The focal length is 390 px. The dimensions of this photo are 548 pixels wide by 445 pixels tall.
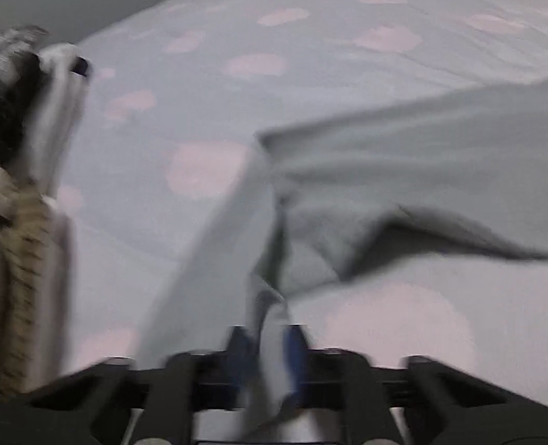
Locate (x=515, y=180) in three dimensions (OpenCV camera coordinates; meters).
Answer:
(0.150, -0.028, 0.206)

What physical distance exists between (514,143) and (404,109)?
3.50 inches

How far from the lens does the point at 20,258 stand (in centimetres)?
19.6

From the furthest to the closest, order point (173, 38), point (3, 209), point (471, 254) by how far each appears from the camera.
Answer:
point (173, 38) → point (3, 209) → point (471, 254)

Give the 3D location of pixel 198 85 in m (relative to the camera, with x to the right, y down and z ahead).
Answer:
(-0.080, -0.147, 0.391)

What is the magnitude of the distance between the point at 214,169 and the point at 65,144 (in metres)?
0.218

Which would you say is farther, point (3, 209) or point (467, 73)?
point (467, 73)

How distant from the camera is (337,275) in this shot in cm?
19.6

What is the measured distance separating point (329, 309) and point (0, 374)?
0.568ft

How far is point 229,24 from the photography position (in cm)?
52.6

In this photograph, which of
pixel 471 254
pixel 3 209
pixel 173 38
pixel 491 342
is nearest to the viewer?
pixel 491 342

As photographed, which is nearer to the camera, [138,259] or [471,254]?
[471,254]

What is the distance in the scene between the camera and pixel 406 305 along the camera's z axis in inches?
6.90

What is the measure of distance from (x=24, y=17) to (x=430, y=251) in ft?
6.533

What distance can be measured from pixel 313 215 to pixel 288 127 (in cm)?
9.2

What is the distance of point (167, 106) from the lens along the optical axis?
1.230 feet

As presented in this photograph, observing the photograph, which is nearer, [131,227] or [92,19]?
[131,227]

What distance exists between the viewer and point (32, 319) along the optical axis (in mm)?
185

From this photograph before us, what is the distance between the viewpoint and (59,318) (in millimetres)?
223

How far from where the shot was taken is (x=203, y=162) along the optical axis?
0.954 ft

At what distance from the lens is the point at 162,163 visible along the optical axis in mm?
305

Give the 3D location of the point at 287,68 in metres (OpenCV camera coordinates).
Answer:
(0.014, -0.155, 0.367)

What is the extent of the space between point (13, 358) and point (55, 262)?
0.090m
